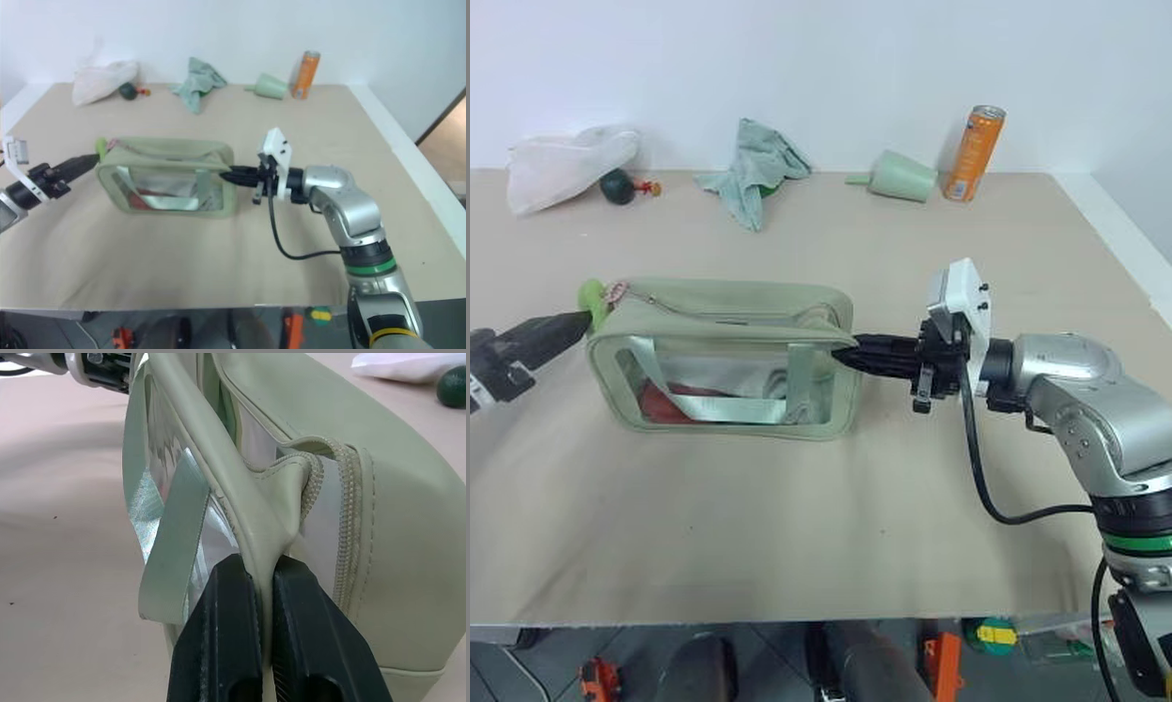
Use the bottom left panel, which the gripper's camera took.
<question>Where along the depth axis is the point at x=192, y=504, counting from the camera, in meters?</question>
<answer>Around 0.115 meters.</answer>
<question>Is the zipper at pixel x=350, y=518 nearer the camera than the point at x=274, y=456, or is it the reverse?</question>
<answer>The zipper at pixel x=350, y=518.</answer>
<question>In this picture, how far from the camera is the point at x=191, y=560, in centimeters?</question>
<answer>Around 12.5 centimeters.</answer>
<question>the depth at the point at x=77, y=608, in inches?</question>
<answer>Around 9.5 inches.</answer>
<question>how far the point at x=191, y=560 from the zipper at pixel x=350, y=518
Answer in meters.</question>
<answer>Around 0.054 meters.</answer>
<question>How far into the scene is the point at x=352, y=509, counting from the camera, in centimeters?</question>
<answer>Around 9.8 centimeters.</answer>
